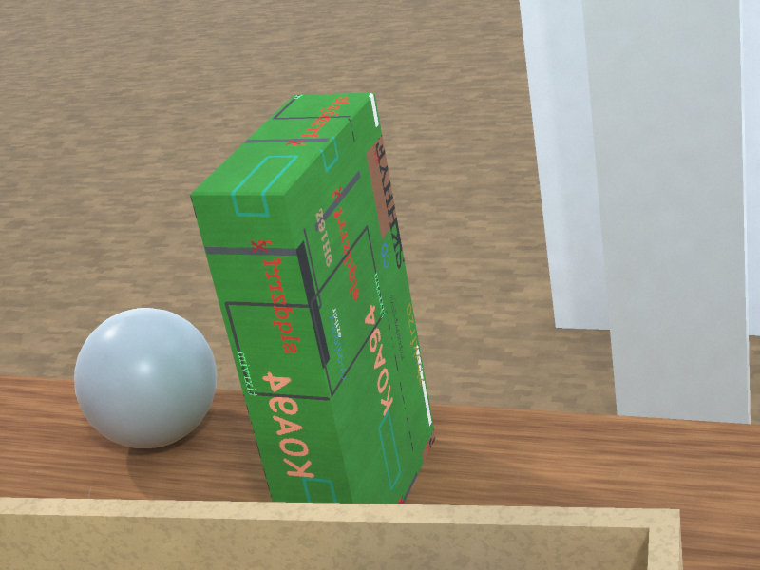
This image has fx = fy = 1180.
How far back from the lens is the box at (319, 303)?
About 0.417 metres.
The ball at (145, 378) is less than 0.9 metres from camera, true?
Yes.
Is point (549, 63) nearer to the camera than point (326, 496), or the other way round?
Point (326, 496).
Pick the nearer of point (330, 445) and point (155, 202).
Point (330, 445).
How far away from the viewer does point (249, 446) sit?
About 0.558 metres.
